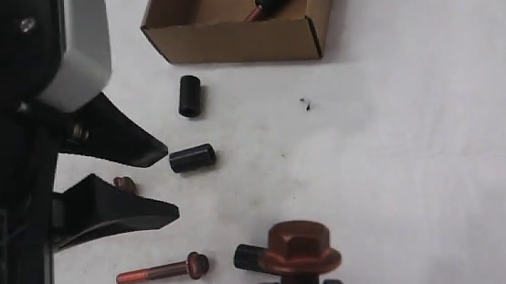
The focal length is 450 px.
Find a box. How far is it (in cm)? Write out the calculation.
Location: (238, 37)
Edge pixels: (142, 22), (328, 22)
Apparent size = 328 − 142 = 186 px
True size ≈ 15.8 cm
Depth = focal length × true size ÷ apparent size = 450 × 15.8 ÷ 186 = 38.2 cm
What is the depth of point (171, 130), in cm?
39.6
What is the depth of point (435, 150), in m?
0.33
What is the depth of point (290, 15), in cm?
41.2
